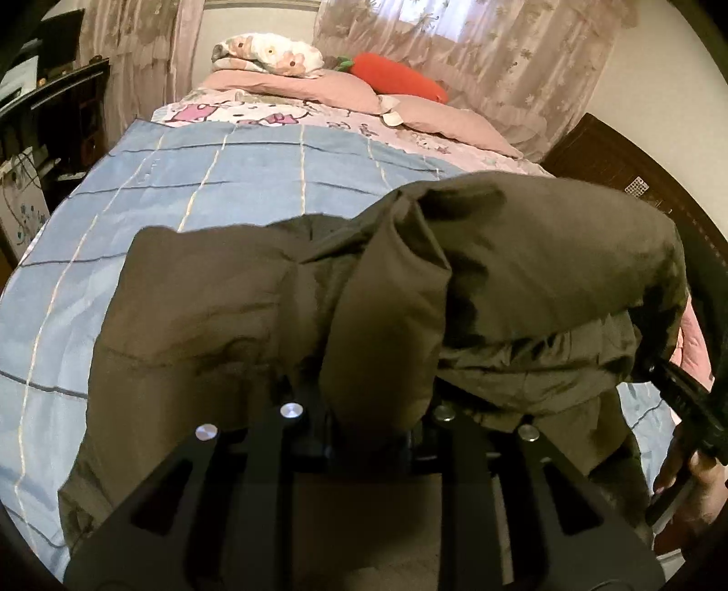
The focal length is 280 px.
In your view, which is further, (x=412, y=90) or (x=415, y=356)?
(x=412, y=90)

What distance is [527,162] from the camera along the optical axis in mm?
1254

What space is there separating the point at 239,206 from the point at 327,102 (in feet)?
2.347

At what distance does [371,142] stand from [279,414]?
0.646 m

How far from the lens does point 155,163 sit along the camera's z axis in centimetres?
35.9

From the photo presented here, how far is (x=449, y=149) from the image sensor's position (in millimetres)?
838

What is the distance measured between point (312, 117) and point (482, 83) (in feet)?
3.461

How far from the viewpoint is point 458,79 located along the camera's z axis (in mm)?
1065

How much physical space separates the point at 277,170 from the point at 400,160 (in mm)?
293

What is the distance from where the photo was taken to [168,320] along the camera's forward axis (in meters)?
0.132

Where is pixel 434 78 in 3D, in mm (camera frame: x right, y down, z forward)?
(342, -1046, 1066)

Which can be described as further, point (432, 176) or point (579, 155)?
point (579, 155)

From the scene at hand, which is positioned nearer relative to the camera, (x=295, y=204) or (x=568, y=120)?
(x=295, y=204)

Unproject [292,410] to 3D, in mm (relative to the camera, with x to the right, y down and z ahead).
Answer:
(-22, 36, 76)

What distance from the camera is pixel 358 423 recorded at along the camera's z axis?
0.082 metres

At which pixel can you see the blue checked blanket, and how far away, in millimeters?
(182, 182), 341 millimeters

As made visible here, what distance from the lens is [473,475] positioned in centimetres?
5.0

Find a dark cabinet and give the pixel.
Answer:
(68, 114)

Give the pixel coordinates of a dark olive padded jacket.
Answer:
[523,255]

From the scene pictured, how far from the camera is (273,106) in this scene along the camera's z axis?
67.3cm
